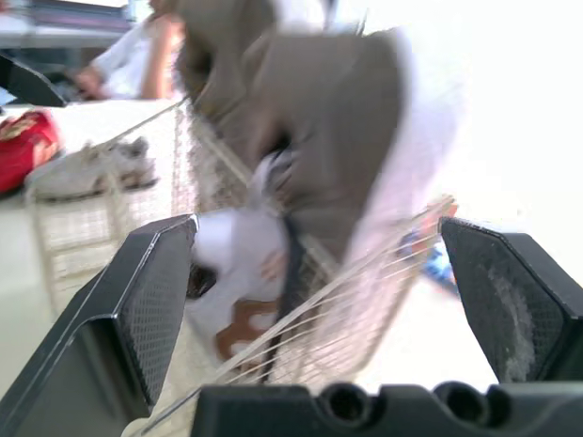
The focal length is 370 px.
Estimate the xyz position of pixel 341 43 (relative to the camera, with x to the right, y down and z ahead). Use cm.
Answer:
(2.1, -7.5, 15.7)

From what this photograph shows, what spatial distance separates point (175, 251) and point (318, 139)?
3.94 inches

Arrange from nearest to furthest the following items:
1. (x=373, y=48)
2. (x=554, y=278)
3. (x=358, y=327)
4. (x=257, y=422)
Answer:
(x=257, y=422) < (x=554, y=278) < (x=373, y=48) < (x=358, y=327)

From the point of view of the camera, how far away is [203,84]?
0.304 meters

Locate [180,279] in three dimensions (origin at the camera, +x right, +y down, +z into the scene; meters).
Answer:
(-0.027, 0.015, 0.090)

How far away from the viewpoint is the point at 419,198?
0.179 meters

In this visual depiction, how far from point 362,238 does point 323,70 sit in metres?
0.084

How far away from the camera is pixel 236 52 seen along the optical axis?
250 millimetres

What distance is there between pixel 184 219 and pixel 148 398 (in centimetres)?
4.5

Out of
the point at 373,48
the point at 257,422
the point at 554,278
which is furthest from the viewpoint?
the point at 373,48

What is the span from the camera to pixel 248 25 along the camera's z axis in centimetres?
24.4

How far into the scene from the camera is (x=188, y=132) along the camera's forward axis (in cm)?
34.2

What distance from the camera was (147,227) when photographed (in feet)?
0.270

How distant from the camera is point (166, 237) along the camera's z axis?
8.1 cm

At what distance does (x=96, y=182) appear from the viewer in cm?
47.6

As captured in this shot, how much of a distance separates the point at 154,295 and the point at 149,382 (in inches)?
0.64

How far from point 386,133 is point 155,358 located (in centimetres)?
12.6

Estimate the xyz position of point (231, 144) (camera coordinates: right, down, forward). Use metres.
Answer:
(-0.049, -0.061, 0.298)

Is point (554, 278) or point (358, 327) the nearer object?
point (554, 278)

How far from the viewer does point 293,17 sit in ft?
0.814

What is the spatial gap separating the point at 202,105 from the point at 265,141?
0.106m

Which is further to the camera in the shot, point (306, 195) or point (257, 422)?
point (306, 195)

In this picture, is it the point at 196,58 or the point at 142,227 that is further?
the point at 196,58
